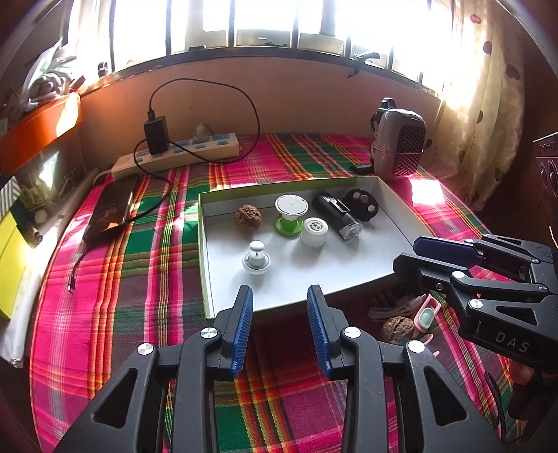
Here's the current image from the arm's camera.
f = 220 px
**In a mirror-image copy of this photo, is the walnut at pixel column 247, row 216 to the left or right of the dark phone?**
Left

**If a vertical crop line were drawn between the walnut and the dark phone, which side, right or left, should you keep to retain the walnut?**
Right

